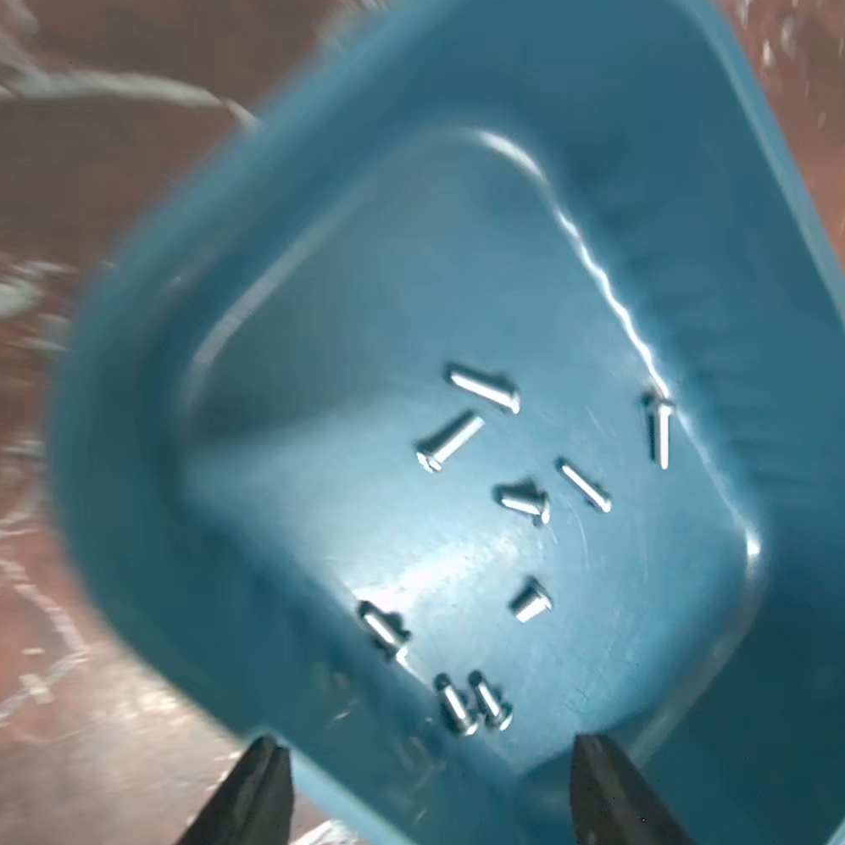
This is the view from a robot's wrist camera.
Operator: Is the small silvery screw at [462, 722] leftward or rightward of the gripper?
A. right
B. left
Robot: A
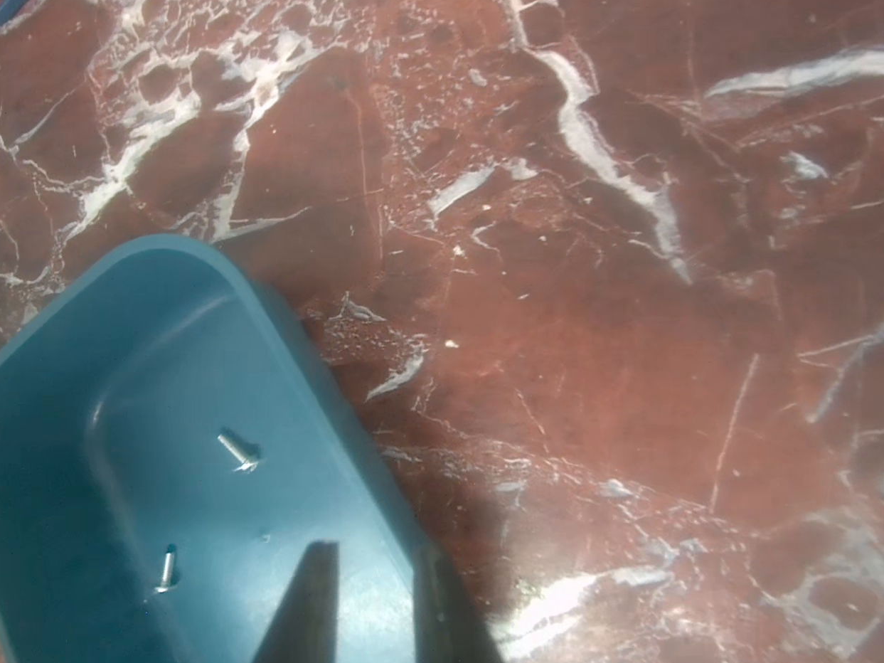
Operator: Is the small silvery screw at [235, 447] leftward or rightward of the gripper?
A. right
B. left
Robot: B
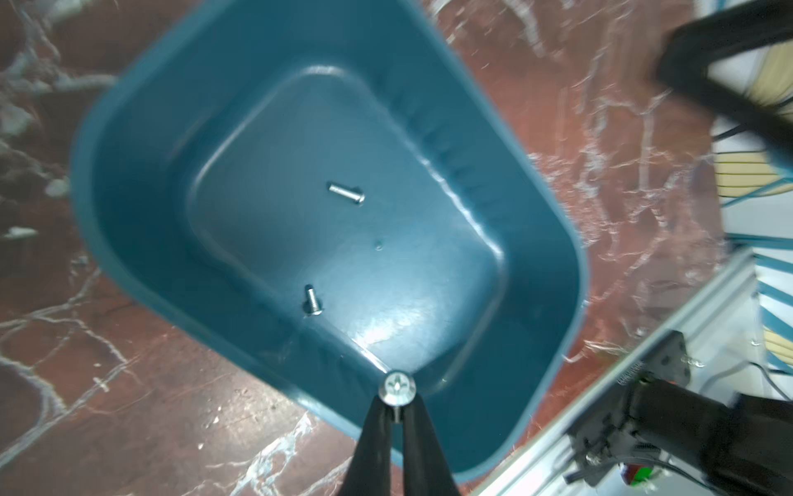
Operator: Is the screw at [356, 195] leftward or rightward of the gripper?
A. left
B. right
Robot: A
